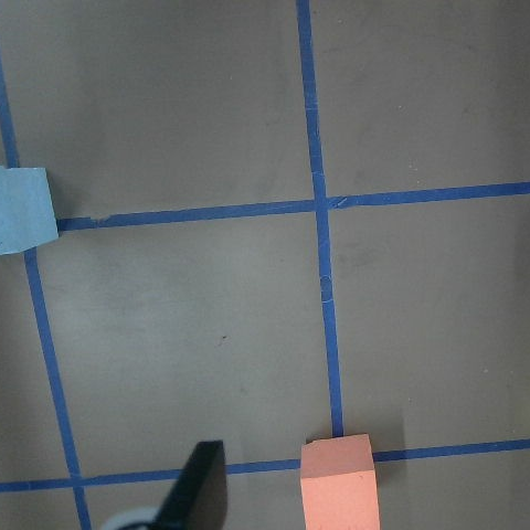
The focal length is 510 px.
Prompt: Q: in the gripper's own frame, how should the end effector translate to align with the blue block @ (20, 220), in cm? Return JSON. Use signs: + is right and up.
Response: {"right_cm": -24.7, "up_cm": 6.6}

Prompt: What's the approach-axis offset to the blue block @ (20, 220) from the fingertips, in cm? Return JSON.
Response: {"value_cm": 22.4}

